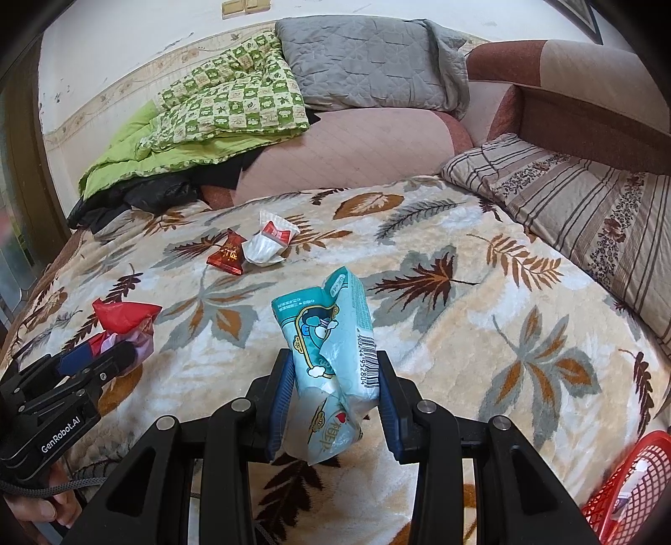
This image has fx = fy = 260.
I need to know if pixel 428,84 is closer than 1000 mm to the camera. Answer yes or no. Yes
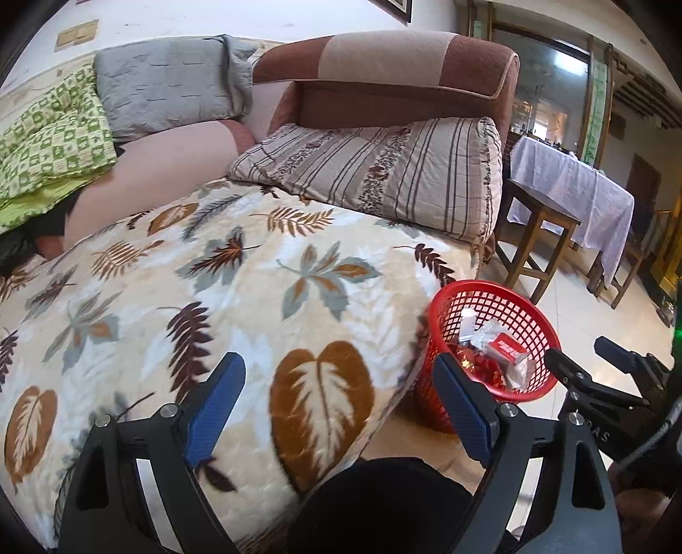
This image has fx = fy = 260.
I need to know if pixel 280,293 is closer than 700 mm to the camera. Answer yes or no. Yes
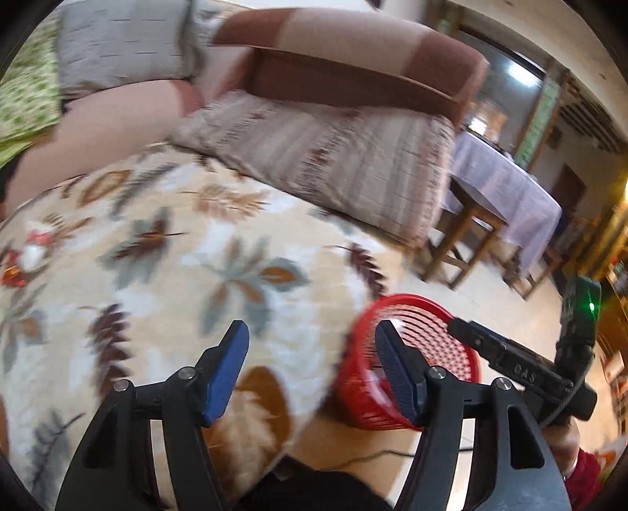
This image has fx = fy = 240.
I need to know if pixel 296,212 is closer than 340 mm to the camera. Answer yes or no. No
